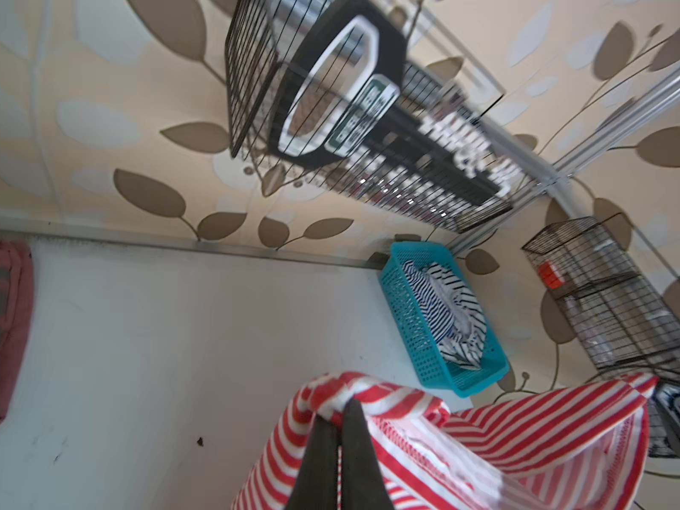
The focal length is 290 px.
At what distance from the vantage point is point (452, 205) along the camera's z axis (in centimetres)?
37.8

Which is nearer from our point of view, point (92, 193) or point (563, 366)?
point (92, 193)

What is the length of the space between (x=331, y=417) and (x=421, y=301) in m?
0.709

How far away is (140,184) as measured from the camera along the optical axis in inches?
17.05

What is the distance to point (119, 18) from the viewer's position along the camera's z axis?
0.277 m

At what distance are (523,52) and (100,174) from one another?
0.629 metres

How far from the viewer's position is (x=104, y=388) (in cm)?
36.8

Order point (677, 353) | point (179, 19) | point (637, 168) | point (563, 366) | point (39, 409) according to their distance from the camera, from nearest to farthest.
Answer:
1. point (179, 19)
2. point (39, 409)
3. point (677, 353)
4. point (637, 168)
5. point (563, 366)

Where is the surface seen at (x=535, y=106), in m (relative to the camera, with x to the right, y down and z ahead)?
(0.344, -0.245, 0.500)

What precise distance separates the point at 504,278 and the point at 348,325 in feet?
1.454

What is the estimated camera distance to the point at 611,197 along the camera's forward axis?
597mm

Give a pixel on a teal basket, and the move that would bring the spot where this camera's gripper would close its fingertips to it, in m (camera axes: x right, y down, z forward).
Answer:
[407, 318], offset (0.162, 0.090, 0.585)

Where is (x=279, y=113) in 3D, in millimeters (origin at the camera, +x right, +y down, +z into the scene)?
(-48, -104, 223)

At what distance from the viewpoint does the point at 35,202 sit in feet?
1.349

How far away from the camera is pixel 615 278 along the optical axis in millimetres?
550

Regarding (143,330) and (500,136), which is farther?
(500,136)

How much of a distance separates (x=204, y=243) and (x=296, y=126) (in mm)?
409

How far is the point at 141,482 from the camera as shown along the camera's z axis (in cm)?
34.4
